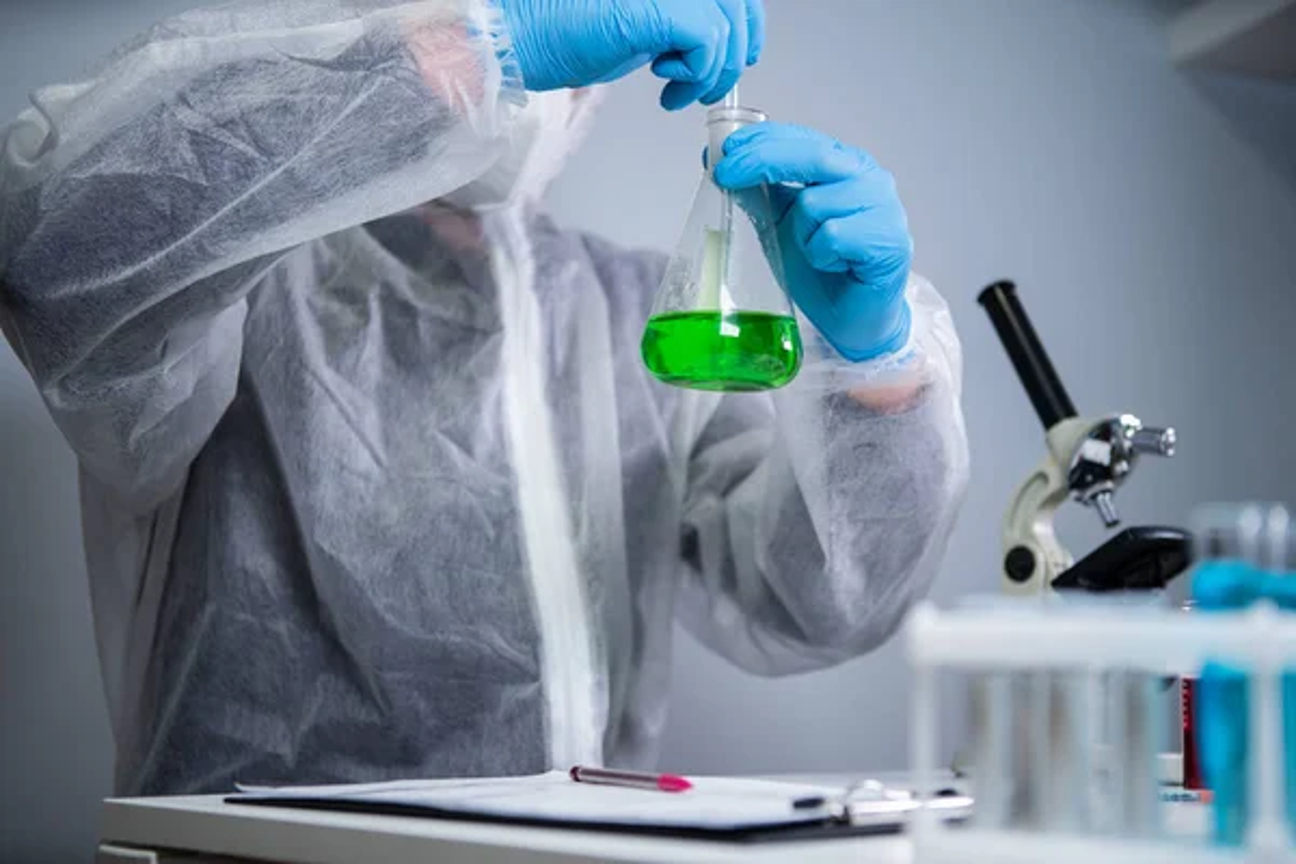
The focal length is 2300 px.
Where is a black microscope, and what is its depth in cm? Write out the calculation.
Pixel: (1076, 478)
Opposite edges: (1007, 281), (1115, 590)
Size in pixels = sqrt((1115 - 1007)**2 + (590 - 281)**2) = 327 px
Physical size ~ 21.3 cm
Depth = focal length * physical size / size in pixels = 2300 * 21.3 / 327 = 149.8 cm
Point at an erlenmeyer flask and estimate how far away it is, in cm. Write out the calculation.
Pixel: (724, 290)
Opposite edges: (722, 389), (729, 104)
Size in pixels = sqrt((729 - 722)**2 + (389 - 104)**2) = 285 px
Physical size ~ 14.5 cm
Depth = focal length * physical size / size in pixels = 2300 * 14.5 / 285 = 117.0 cm
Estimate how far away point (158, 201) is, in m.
1.222
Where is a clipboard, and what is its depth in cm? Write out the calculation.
Pixel: (627, 806)
Opposite edges: (225, 800), (970, 813)
Size in pixels = sqrt((970 - 225)**2 + (813 - 800)**2) = 745 px
Physical size ~ 32.1 cm
Depth = focal length * physical size / size in pixels = 2300 * 32.1 / 745 = 99.1 cm
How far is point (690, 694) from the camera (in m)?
1.803
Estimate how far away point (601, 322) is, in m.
1.565
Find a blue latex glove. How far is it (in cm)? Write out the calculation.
Pixel: (830, 232)
Opposite edges: (767, 124), (897, 348)
Size in pixels = sqrt((897 - 767)**2 + (348 - 124)**2) = 259 px
Physical size ~ 14.6 cm
Depth = focal length * physical size / size in pixels = 2300 * 14.6 / 259 = 129.7 cm
